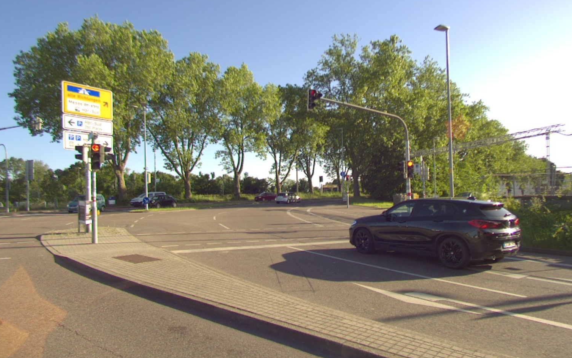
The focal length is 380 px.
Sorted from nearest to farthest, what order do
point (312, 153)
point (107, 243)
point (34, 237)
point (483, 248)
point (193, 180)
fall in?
point (483, 248) < point (107, 243) < point (34, 237) < point (193, 180) < point (312, 153)

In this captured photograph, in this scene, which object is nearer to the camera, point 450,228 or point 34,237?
point 450,228

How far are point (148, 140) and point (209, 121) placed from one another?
1610 cm

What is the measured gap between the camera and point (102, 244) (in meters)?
12.0

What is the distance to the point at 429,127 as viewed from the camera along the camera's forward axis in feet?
167

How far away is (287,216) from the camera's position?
26581 mm

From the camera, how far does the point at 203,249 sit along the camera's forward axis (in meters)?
10.6

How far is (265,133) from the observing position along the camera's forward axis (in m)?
73.4

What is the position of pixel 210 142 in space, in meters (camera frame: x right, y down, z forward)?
(-11.49, -5.38, 58.36)

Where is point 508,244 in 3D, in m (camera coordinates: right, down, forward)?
(4.59, 1.31, 7.70)

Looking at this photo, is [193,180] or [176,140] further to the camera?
[193,180]

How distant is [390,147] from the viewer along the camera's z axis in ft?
153

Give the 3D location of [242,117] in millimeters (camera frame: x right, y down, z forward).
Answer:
(-7852, -10676, 68319)

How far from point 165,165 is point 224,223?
42686 millimetres

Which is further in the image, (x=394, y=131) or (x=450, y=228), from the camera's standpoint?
(x=394, y=131)

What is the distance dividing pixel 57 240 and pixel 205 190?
6053 centimetres

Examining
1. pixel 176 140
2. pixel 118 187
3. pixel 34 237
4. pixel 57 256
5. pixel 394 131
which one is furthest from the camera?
pixel 118 187

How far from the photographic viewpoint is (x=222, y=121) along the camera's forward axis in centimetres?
6008

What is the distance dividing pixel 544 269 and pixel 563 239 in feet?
10.4

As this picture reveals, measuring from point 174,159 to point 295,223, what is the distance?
39284 millimetres

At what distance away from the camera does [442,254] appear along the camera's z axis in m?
8.41

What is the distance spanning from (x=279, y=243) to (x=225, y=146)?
53.0 m

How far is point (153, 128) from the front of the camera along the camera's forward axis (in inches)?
2127
